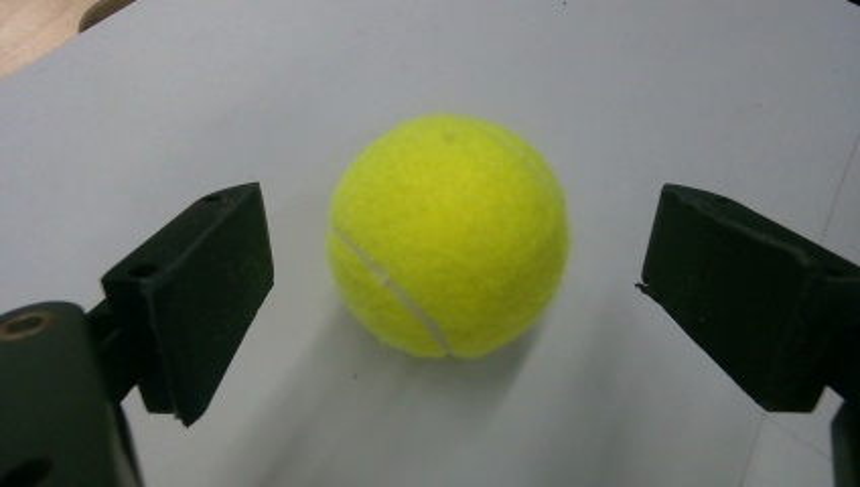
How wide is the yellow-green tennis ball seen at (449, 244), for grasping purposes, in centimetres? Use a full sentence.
From the image, the width of the yellow-green tennis ball seen at (449, 244) is estimated at 5.9 cm.

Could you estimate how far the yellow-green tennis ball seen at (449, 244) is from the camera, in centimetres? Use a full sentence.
The yellow-green tennis ball seen at (449, 244) sits 9.5 cm from the camera.

